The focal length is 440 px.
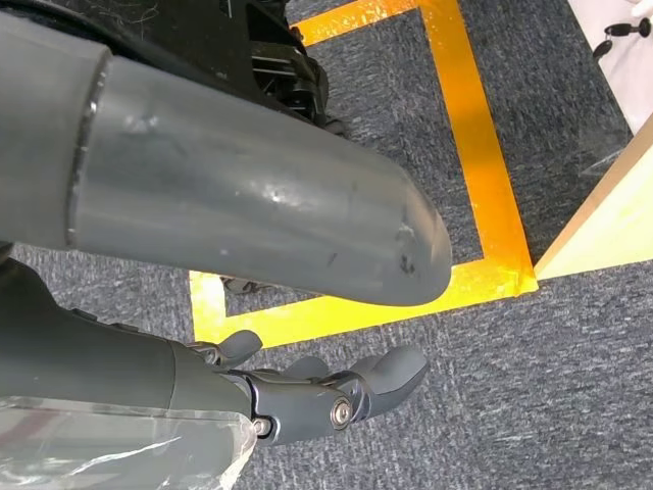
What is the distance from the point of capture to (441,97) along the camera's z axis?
2.620ft

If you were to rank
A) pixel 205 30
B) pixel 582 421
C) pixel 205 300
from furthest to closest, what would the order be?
pixel 205 300 > pixel 582 421 > pixel 205 30

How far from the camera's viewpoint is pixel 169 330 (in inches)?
32.06

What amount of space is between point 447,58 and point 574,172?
304mm

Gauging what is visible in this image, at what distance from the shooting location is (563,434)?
0.613m

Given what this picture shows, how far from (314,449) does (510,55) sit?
74.5 centimetres

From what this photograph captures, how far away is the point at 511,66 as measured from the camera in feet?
2.553

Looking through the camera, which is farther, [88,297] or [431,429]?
[88,297]

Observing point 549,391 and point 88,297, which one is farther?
point 88,297

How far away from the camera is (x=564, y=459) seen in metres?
0.604

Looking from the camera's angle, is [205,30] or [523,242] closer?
[205,30]

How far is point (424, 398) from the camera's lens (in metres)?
0.670

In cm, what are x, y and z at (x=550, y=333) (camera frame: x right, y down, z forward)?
(32.6, 12.9, 65.1)

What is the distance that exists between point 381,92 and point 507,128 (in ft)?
0.776

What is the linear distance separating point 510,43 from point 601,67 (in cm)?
15.1

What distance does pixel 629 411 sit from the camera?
23.76 inches

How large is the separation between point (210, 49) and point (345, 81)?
650mm

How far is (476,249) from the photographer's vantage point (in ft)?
2.331

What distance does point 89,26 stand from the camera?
0.645 ft

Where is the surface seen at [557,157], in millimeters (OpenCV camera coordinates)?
(368, -139, 715)

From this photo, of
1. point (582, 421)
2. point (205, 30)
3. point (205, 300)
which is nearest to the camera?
point (205, 30)

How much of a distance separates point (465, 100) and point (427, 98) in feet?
0.221

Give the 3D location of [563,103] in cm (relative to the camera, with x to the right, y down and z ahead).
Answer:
(38.8, -23.2, 73.6)
